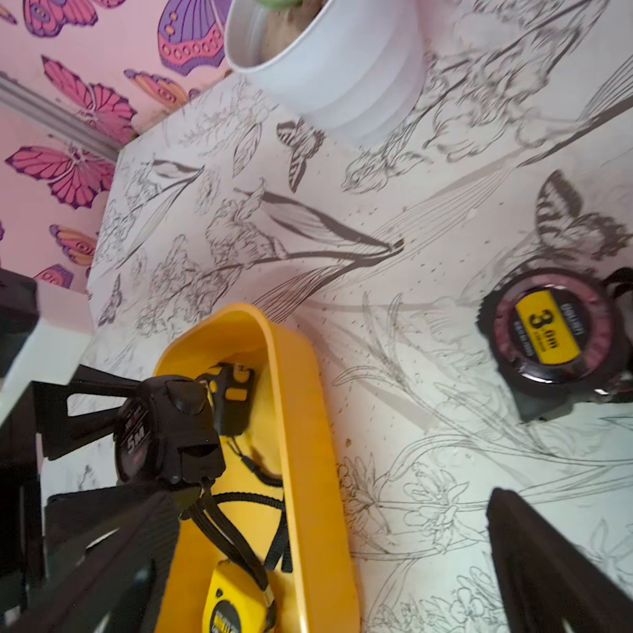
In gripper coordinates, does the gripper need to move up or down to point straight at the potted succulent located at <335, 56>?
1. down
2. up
2
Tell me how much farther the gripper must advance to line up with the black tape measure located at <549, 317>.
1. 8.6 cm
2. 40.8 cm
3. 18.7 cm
1
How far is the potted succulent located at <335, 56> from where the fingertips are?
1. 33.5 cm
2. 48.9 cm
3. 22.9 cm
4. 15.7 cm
3
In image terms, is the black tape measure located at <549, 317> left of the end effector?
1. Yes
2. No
2
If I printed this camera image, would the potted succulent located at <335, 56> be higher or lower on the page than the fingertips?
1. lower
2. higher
2
